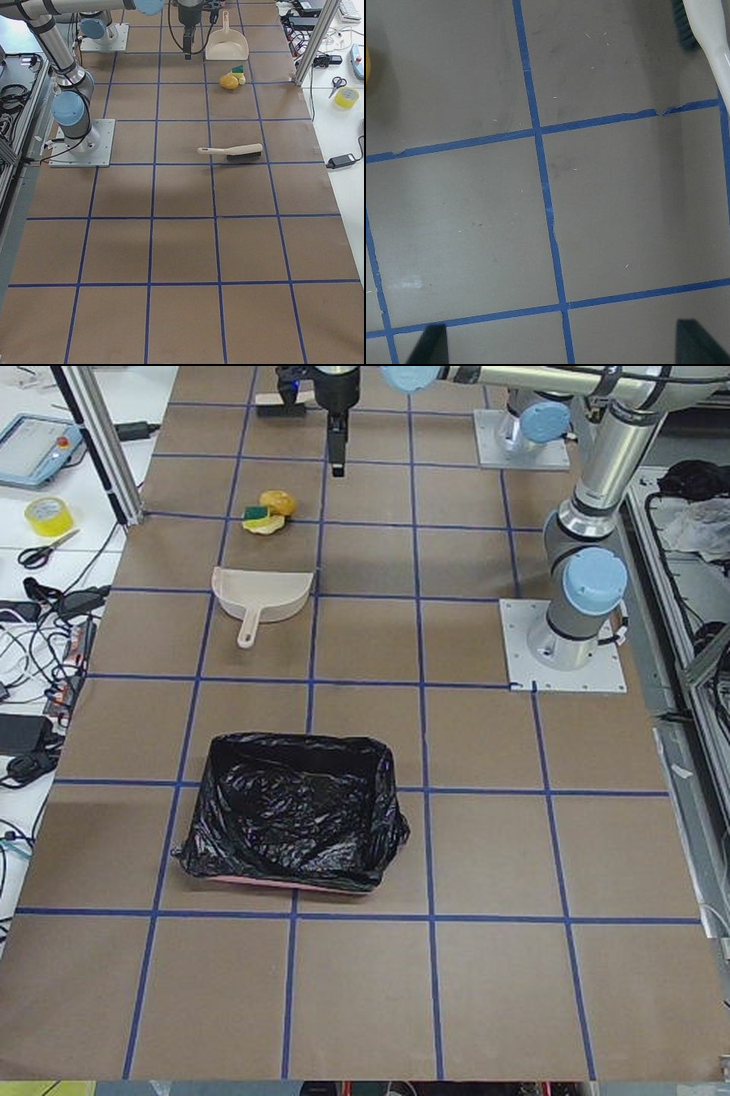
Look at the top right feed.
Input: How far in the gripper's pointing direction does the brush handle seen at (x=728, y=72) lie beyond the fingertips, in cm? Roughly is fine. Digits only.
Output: 27
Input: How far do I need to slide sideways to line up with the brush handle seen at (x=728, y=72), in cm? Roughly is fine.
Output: right by 20
